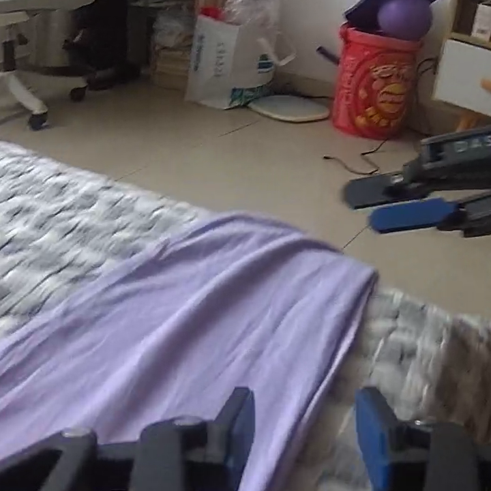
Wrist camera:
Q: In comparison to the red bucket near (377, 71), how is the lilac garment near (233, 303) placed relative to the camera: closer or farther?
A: closer
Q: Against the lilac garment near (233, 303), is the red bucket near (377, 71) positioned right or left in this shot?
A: right
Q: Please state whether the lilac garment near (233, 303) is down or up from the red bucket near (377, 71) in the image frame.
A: down
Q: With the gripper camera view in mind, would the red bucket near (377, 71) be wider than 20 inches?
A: no
